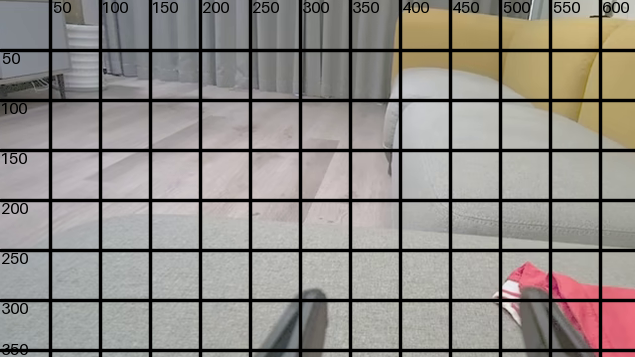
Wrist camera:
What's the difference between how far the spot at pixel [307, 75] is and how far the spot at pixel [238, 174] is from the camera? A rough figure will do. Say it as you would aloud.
Six feet.

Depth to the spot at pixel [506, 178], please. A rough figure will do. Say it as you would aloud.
Two feet.

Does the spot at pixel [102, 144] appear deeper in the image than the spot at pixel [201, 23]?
No.

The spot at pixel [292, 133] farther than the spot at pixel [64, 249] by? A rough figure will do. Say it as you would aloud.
Seven feet.

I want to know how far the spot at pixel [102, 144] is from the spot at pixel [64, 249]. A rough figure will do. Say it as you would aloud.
Six feet.

